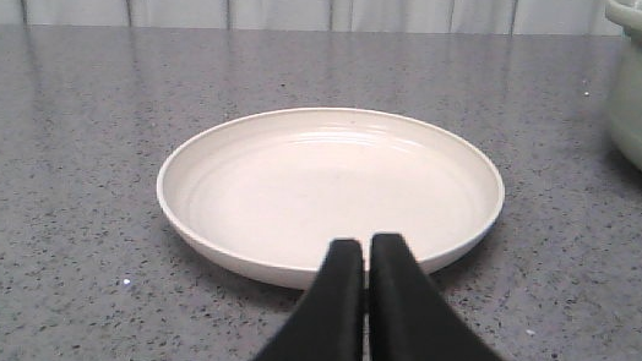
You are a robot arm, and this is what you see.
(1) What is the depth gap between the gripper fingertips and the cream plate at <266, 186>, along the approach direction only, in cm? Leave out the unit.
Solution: 23.9
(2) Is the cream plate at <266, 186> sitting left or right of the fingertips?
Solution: left
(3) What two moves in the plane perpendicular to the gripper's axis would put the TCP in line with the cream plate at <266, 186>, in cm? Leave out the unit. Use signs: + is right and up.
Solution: [-5.7, -10.4]
